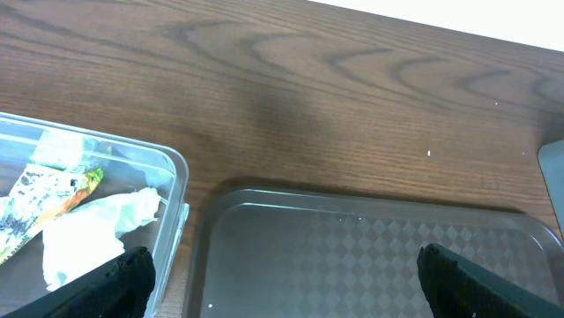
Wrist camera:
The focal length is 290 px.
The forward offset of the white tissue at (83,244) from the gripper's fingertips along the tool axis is 10.3 centimetres.
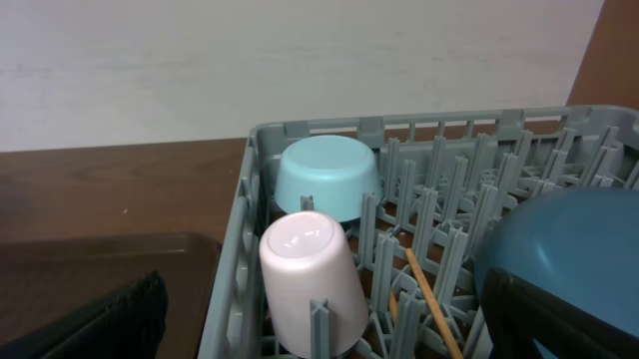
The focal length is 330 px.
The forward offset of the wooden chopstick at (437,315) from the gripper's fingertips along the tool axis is 11.2 centimetres.
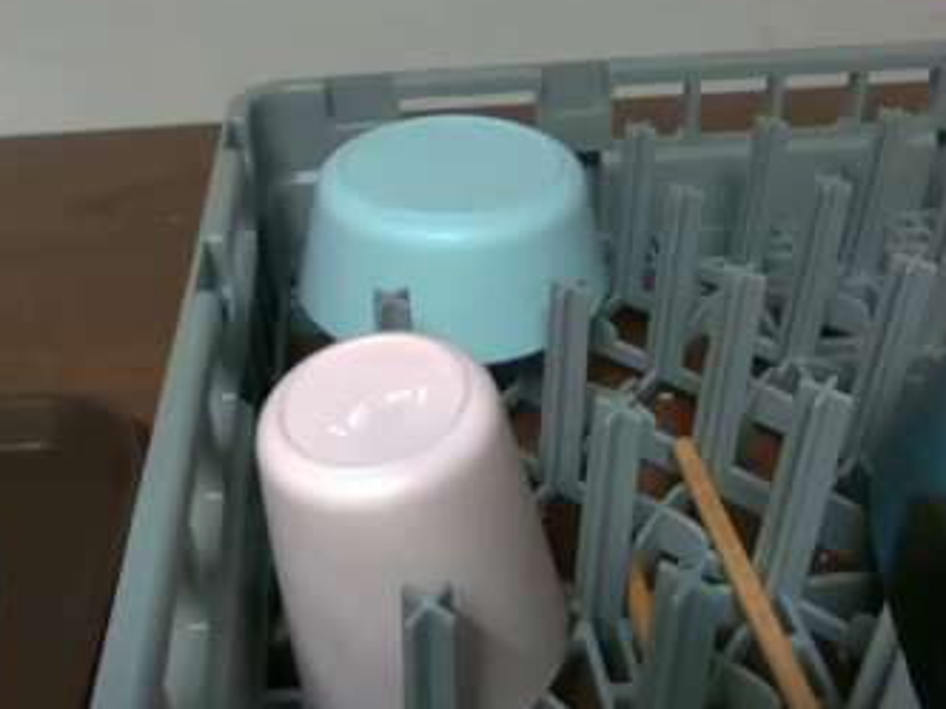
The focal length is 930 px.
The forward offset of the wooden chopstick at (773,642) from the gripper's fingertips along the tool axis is 10.9 centimetres.
